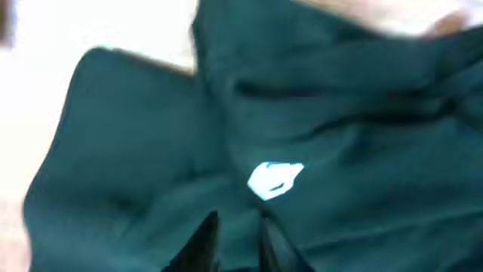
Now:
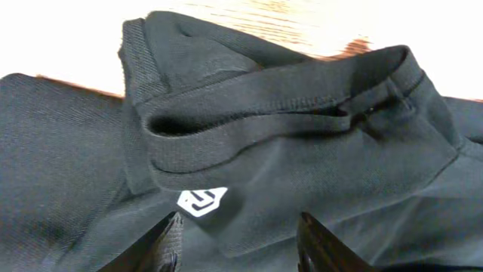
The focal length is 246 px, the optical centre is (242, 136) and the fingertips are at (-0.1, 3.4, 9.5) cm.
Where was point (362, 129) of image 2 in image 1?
[455, 115]
